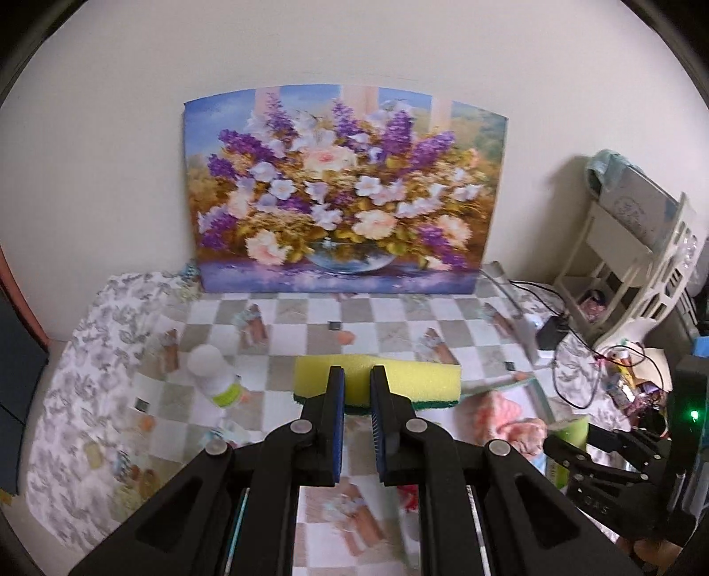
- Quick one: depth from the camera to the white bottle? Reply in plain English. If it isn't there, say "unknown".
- Roughly 30.3cm.
